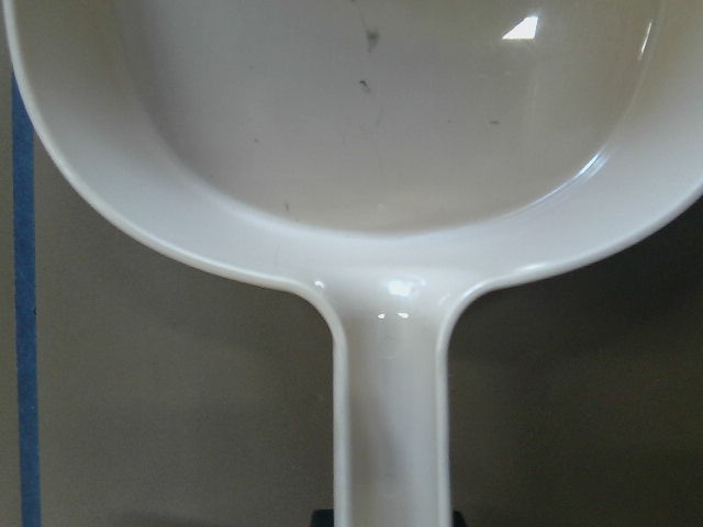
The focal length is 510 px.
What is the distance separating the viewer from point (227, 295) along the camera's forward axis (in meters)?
0.217

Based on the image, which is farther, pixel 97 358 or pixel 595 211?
pixel 97 358

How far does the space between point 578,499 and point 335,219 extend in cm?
15.5

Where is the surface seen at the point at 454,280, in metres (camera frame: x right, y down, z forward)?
(0.028, 0.004, 0.142)

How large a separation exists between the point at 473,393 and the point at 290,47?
0.503ft

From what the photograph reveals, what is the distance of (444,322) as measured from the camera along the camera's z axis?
0.133m

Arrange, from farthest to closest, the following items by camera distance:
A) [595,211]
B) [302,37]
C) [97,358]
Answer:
[97,358], [302,37], [595,211]

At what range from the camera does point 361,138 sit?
187 millimetres

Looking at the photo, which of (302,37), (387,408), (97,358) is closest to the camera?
(387,408)

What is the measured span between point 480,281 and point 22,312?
20.4cm

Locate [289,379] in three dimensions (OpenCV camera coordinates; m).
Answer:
(-0.027, 0.049, 0.219)

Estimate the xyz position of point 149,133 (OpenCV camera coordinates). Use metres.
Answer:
(-0.072, -0.048, 0.183)

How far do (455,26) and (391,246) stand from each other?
8.2 cm

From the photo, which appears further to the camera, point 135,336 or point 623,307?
point 135,336

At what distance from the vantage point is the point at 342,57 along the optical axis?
18.4 cm

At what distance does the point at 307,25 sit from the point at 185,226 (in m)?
0.086

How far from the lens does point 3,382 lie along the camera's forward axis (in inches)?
9.19

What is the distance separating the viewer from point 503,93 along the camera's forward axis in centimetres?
18.4

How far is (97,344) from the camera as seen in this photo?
0.226 metres

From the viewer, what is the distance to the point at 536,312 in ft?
0.674

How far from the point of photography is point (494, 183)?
0.185m

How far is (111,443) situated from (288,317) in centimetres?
10.2

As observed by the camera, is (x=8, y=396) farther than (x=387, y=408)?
Yes
